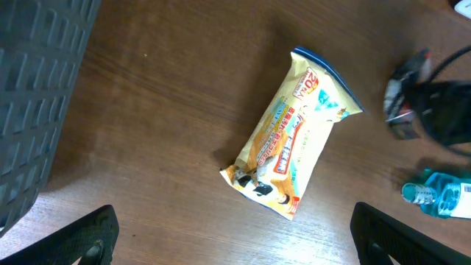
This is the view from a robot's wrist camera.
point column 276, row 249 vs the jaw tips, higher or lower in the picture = lower
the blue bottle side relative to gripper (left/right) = right
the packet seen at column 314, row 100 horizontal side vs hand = right
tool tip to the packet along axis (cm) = 22.4
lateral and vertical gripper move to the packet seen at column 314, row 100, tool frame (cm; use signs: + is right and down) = [10.1, 2.6]
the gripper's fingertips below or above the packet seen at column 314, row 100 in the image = below
